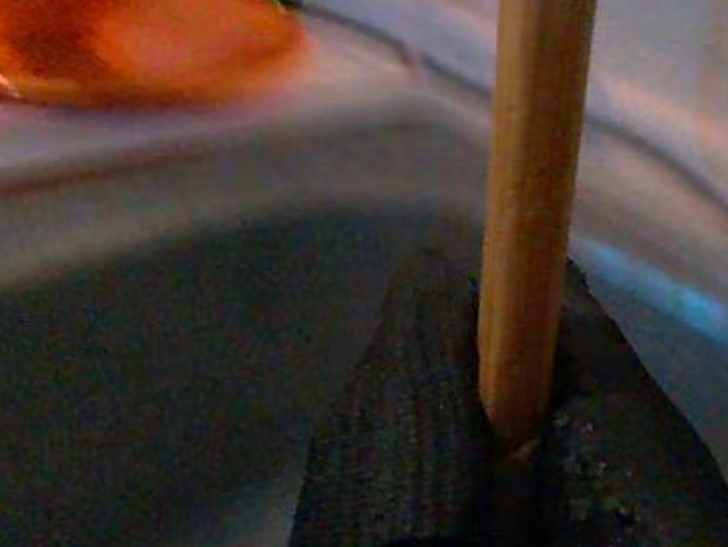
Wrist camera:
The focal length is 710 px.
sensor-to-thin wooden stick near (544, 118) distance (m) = 0.06
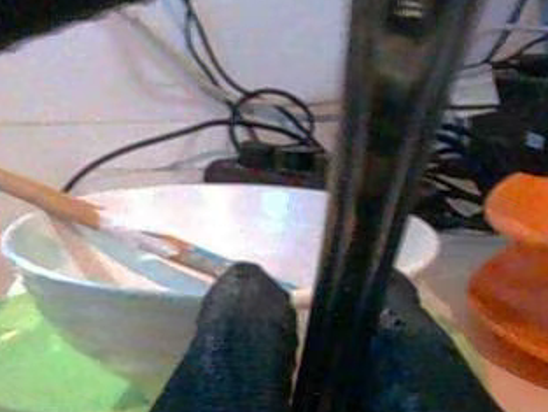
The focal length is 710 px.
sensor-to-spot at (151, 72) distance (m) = 0.77
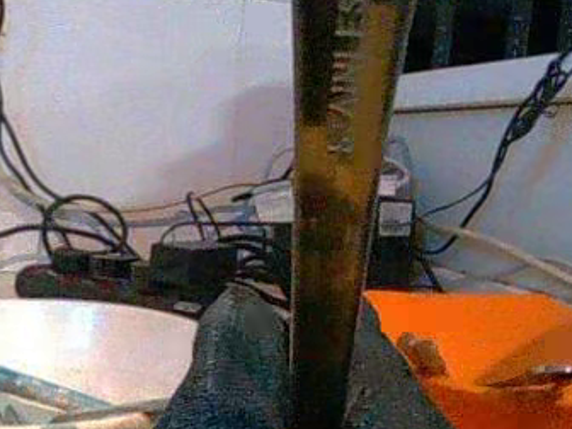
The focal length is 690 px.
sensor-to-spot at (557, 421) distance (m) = 0.29
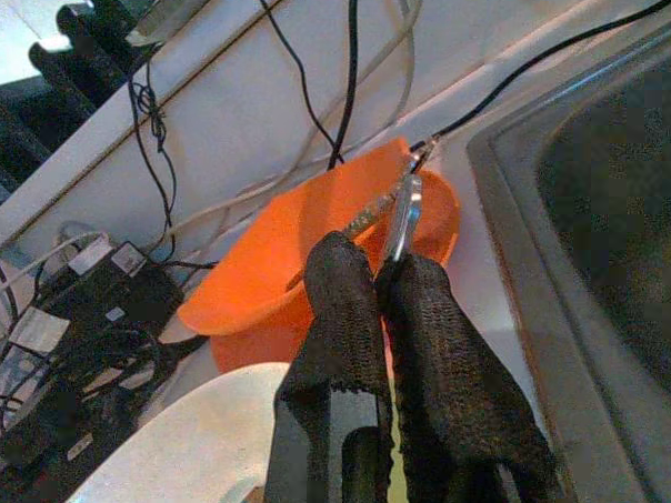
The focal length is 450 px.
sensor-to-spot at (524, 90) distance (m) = 0.40
